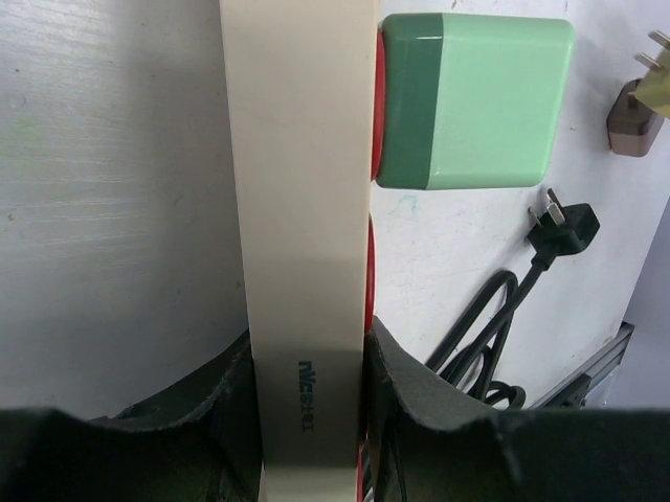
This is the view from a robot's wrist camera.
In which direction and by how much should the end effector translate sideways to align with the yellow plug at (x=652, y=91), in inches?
Should be 7.1 inches to the right.
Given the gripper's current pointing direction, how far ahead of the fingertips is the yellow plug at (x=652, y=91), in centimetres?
13.4 centimetres ahead.
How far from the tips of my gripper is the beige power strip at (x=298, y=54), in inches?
Close to 3.8 inches.
